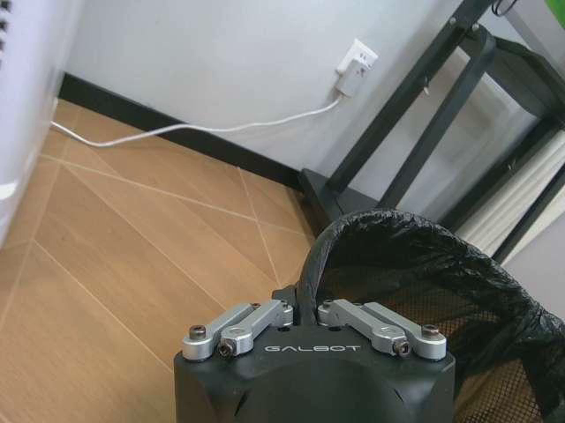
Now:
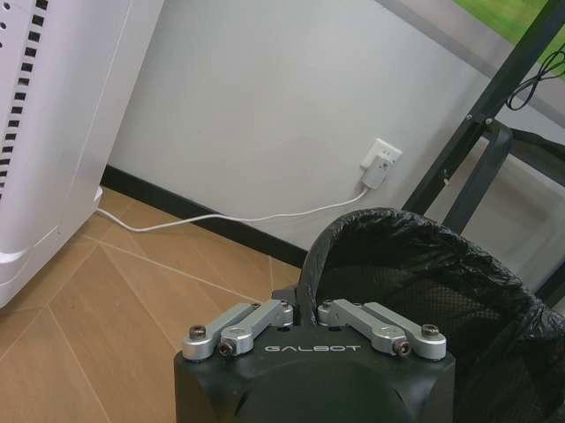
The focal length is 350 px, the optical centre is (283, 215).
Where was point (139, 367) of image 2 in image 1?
[156, 293]
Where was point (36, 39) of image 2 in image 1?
out of view
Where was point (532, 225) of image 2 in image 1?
[477, 132]
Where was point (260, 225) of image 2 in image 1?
[232, 135]
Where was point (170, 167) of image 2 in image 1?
[124, 67]
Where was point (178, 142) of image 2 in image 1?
[132, 34]
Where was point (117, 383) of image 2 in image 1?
[141, 312]
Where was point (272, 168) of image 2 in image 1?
[244, 71]
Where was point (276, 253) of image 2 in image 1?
[246, 165]
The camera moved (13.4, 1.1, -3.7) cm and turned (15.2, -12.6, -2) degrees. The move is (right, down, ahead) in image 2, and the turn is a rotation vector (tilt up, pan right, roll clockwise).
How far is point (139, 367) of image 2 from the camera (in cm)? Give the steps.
Same point in image 1: (156, 293)
Lens distortion: small
Without the rotation = (156, 293) rotated by (-15.2, 12.6, 2) degrees = (226, 388)
Disparity in x = 226 − 139 = 87 px
Pixels from centre = 226 − 283 = -57 px
Depth = (focal length × move right − pixels from centre × move ahead) ÷ disparity = (350 × 13.4 − (-57) × (-3.7)) ÷ 87 = (4690 − 210.9) ÷ 87 = 4479.1 ÷ 87 = 51.5 cm
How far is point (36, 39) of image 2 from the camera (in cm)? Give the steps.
Same point in image 1: out of view, so can't triangulate
Depth by eye ≈ 30.5 cm
